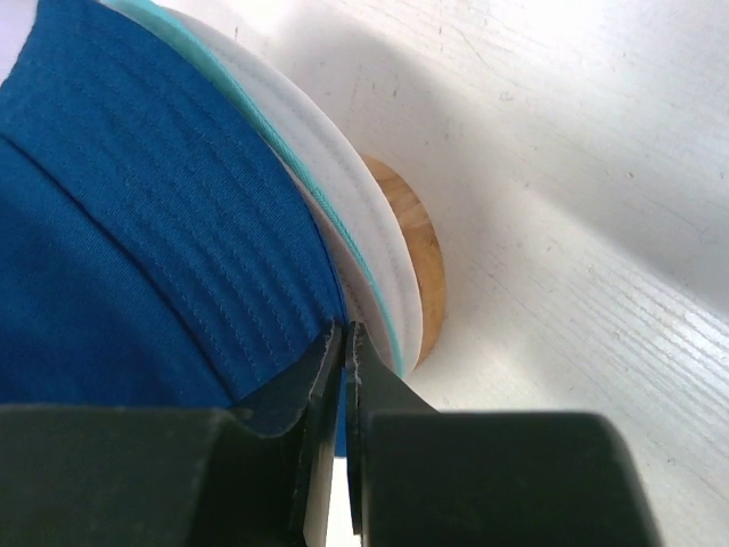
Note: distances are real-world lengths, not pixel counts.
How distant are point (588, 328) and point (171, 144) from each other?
181 mm

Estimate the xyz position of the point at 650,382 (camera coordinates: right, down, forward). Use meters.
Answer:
(0.117, 0.042, 0.180)

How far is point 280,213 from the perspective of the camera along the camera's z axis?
14.1 cm

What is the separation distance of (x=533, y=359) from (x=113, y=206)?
0.626 ft

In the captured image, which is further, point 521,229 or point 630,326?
point 521,229

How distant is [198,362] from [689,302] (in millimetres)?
177

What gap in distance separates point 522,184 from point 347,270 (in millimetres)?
102

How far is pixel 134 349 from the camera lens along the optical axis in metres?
0.142

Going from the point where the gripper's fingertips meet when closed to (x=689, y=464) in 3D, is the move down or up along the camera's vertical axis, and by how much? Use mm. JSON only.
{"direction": "down", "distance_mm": 57}

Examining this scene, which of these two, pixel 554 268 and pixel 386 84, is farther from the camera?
pixel 386 84

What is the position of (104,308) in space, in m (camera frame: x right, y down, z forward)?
(-0.083, 0.009, 0.140)

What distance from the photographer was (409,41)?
0.764 feet

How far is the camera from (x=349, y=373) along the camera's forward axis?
9.8cm

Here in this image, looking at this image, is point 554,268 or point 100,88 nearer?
point 100,88

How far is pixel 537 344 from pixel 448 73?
0.140 meters

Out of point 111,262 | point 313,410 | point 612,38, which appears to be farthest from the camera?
point 612,38

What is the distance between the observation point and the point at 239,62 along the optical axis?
0.448 ft

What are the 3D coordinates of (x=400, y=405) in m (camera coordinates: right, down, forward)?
(0.006, 0.022, 0.080)

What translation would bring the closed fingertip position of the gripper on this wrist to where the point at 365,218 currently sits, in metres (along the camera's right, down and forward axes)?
(0.006, -0.038, 0.006)

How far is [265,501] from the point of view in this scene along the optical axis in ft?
0.161

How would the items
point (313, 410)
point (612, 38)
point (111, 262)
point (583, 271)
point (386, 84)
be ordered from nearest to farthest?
point (313, 410) → point (111, 262) → point (612, 38) → point (583, 271) → point (386, 84)

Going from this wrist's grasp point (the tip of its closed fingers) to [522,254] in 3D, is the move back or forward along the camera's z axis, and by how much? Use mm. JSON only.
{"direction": "forward", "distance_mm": 62}

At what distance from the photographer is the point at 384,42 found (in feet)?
0.805

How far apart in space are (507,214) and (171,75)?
0.152m

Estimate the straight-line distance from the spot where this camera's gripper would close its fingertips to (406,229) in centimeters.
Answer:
10.1

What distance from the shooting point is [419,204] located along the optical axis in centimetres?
24.9

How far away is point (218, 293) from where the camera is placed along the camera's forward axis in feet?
0.465
